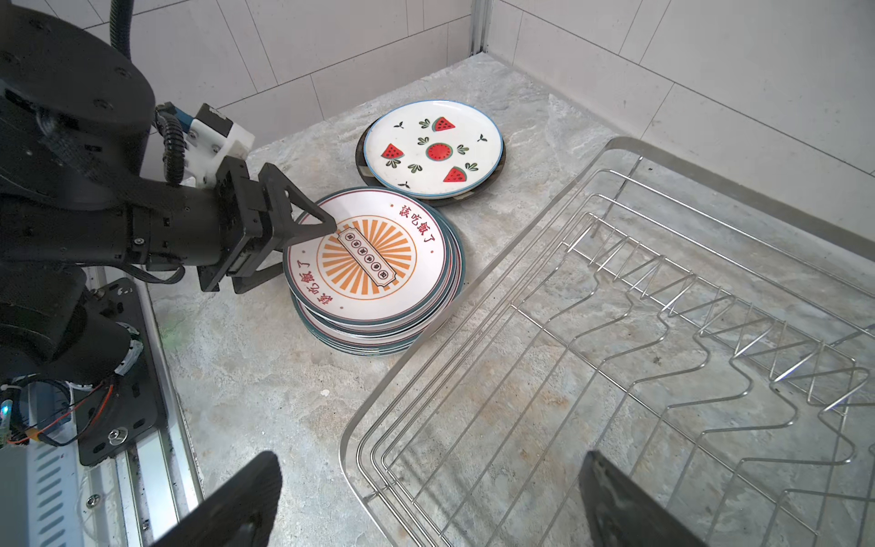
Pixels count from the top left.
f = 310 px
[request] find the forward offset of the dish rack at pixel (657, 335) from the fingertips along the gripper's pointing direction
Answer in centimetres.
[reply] I'd say 21.6 centimetres.
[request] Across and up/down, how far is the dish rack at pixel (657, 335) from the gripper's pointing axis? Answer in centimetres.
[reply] Shift 26.2 centimetres to the right and 10.0 centimetres down.
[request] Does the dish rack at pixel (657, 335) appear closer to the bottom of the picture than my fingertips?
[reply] No.
